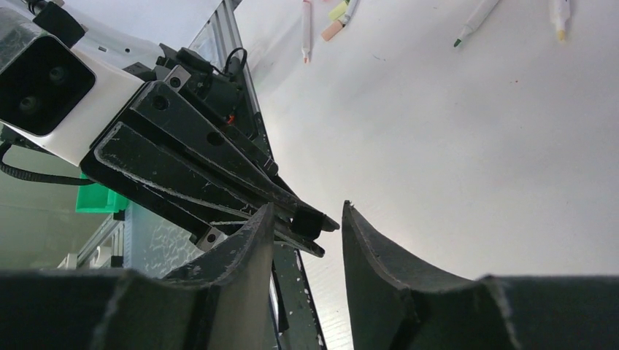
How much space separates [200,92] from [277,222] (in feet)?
1.264

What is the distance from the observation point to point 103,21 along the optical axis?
66.3 centimetres

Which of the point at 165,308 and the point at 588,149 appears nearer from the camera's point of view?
the point at 165,308

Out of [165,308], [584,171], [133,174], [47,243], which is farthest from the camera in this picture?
[47,243]

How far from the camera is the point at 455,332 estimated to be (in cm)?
4.3

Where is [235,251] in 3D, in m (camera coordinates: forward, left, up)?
(0.089, 0.022, -0.022)

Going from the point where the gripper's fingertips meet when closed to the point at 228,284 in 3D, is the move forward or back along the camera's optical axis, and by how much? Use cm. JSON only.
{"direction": "back", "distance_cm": 8.5}

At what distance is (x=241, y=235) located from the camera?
0.102 meters

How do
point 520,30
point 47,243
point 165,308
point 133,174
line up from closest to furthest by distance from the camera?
point 165,308
point 133,174
point 520,30
point 47,243

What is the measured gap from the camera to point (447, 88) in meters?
0.302

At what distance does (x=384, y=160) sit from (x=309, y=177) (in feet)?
0.337

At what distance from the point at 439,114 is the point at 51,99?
0.954ft

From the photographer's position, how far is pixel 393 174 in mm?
320

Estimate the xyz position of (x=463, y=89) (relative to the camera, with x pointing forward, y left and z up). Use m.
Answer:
(0.292, -0.141, 0.080)

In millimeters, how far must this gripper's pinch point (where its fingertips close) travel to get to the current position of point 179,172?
71

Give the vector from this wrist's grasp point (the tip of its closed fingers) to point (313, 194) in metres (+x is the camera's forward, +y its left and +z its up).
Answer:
(0.234, -0.003, -0.006)

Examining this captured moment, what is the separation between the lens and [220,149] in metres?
0.168

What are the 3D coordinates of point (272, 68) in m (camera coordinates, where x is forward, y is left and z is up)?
(0.507, 0.064, 0.173)

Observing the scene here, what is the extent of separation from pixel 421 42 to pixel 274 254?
0.300 meters

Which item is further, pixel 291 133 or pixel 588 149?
pixel 291 133

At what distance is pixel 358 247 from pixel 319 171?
289 millimetres

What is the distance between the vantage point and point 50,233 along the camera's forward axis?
1.481m

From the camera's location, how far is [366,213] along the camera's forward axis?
330 millimetres

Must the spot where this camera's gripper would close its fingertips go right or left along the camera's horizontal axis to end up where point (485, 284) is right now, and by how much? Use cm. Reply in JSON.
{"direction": "right", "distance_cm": 2.2}

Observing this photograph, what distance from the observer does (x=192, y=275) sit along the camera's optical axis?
7.0 centimetres

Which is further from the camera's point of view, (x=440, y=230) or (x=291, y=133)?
(x=291, y=133)

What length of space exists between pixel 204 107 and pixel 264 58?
361 mm
